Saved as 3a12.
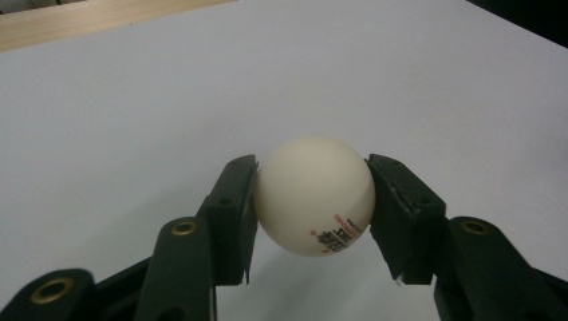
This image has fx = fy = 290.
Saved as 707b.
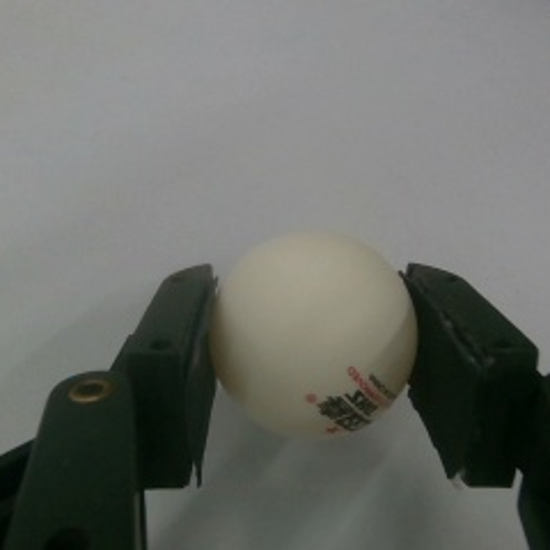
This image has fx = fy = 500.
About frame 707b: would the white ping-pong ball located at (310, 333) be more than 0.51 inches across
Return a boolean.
True
